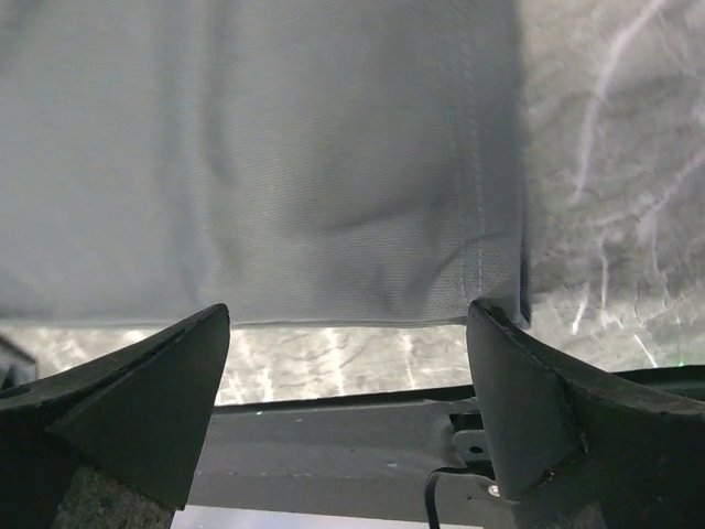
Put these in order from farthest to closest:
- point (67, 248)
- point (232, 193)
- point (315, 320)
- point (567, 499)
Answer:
1. point (67, 248)
2. point (315, 320)
3. point (232, 193)
4. point (567, 499)

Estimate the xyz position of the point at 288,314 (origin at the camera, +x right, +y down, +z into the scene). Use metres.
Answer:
(-0.034, 0.024, 0.200)

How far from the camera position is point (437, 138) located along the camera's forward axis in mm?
130

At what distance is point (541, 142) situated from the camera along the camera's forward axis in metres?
0.123

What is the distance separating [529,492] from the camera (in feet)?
0.305

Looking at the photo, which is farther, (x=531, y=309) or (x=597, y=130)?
(x=531, y=309)

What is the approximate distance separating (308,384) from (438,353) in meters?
0.079

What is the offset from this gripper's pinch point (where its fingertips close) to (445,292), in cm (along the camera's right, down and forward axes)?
(3.7, -0.7, 1.5)

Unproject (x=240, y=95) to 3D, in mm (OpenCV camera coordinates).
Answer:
(-40, -55, 141)

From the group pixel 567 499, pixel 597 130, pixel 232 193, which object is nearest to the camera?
pixel 567 499

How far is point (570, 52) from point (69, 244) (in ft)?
0.759

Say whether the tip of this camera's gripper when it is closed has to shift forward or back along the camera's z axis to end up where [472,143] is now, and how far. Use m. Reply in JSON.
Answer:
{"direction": "back", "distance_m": 0.021}

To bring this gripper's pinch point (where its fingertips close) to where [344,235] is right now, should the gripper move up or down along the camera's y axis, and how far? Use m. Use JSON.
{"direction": "up", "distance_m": 0.029}

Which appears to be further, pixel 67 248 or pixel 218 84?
pixel 67 248

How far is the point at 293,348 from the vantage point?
0.214m

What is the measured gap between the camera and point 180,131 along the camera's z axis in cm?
15.7

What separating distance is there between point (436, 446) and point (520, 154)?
16.2cm

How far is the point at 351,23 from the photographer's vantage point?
0.119m

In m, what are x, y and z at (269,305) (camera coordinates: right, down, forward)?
(-0.042, 0.020, 0.200)

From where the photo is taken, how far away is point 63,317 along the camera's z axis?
264 mm

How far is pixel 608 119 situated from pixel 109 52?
0.158m

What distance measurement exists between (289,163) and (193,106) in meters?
0.038

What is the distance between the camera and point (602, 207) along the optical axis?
12.9 centimetres

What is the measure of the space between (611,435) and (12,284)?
0.315m

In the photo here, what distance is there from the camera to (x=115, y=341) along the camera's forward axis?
0.262m

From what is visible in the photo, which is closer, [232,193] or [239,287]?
[232,193]

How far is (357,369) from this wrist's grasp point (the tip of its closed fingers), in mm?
69
